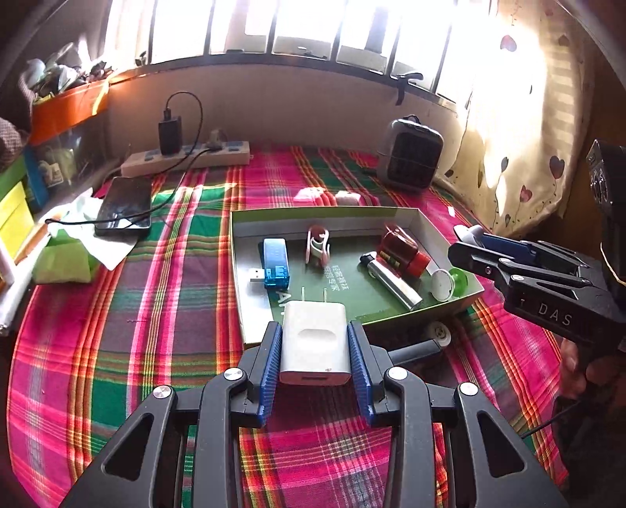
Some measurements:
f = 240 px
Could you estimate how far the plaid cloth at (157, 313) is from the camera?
17.3 cm
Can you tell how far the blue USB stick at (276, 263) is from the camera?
21.3 cm
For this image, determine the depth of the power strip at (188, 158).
35.2 cm
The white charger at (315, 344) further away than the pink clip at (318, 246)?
No
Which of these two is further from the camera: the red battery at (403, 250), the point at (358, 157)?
The point at (358, 157)
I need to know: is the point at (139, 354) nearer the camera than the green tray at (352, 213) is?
Yes
